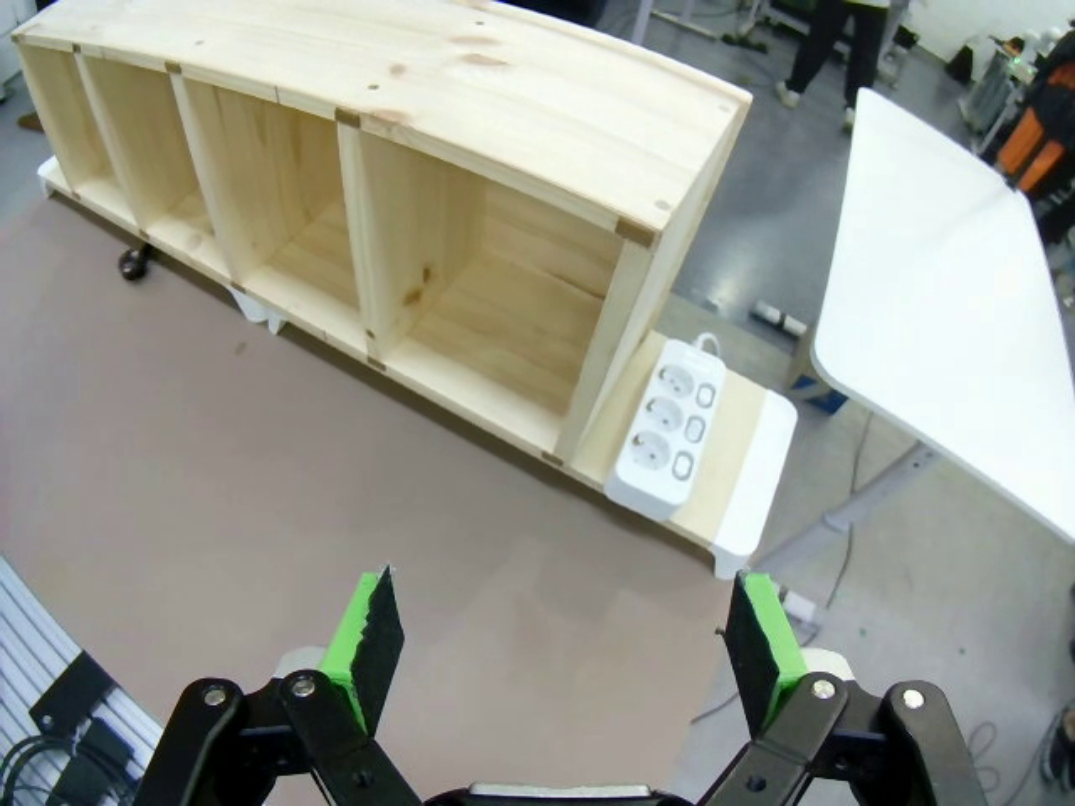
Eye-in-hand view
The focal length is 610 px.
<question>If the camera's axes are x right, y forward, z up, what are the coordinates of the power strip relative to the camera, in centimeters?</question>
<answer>(11.8, 54.3, -0.8)</answer>
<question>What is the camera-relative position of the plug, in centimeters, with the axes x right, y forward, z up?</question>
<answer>(-51.9, 63.4, 19.6)</answer>
